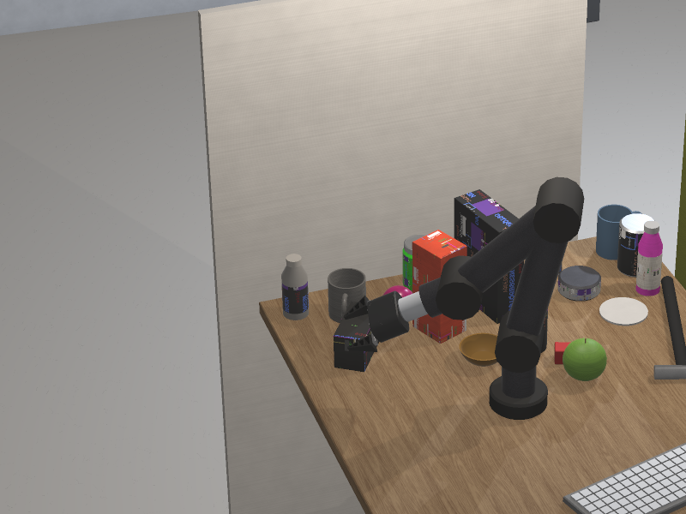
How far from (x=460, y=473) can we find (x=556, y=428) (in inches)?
8.69

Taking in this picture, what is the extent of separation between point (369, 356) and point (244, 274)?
611mm

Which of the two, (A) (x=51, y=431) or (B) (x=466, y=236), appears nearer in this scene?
(B) (x=466, y=236)

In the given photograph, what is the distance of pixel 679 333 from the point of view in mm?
4329

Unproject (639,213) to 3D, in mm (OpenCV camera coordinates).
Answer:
(595, -87, 4540)

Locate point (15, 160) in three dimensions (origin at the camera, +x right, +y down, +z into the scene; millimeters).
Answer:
(-988, -291, 6829)

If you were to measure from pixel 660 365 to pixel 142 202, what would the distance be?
8.751ft

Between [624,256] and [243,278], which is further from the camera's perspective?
[243,278]

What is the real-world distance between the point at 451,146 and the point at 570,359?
2.552 feet

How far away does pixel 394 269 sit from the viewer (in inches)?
194.99

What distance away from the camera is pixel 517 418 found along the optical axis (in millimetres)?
4143

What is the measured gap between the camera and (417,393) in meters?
4.226

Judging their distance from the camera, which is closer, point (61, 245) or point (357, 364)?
point (357, 364)

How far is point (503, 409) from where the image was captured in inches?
163.13

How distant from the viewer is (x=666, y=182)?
6641 millimetres

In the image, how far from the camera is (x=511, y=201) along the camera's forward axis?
16.266 ft

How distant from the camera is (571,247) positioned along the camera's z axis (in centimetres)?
464.5

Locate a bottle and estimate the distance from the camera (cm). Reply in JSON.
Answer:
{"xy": [649, 260], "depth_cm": 444.2}
